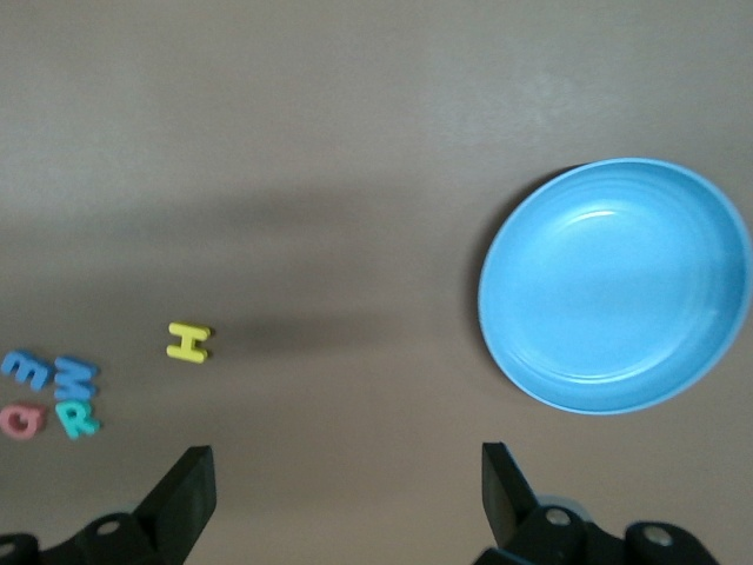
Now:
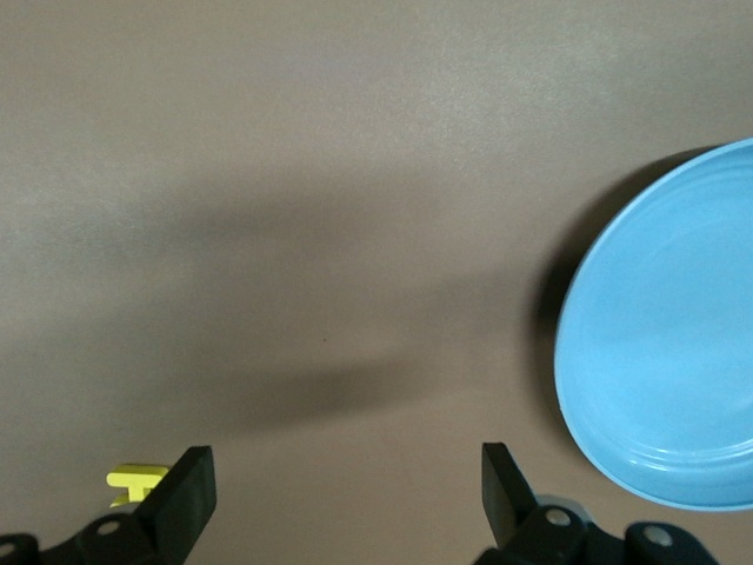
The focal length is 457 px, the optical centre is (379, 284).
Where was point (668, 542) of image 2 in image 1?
on the gripper
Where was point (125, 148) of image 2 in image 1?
[223, 104]
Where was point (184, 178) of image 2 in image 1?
[258, 129]
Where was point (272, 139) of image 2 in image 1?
[319, 113]
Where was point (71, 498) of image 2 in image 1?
[140, 339]
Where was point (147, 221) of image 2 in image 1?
[229, 154]
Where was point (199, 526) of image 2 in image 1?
on the gripper
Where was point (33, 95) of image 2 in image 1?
[172, 62]
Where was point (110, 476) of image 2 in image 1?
[171, 326]
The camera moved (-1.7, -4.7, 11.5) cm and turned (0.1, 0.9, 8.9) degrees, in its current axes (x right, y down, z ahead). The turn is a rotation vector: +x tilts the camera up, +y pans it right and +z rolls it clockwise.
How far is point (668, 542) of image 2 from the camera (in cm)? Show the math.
Same point in image 1: it moves with the camera, so can't triangulate
Estimated depth ≈ 9.2 cm
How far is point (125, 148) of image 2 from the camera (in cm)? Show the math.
Same point in image 1: (223, 104)
Lens distortion: small
With the camera's turn undone = (223, 104) rotated by (-0.1, -0.9, -8.9) degrees = (189, 131)
Shift in x = 189 - 125 = 64 px
Pixels from centre = 189 - 379 = -190 px
Depth = (focal length * move right - pixels from centre * move ahead) / shift = (457 * (-1.7) - (-190) * 11.5) / 64 = (-776.9 - (-2185)) / 64 = 1408.1 / 64 = 22.0 cm
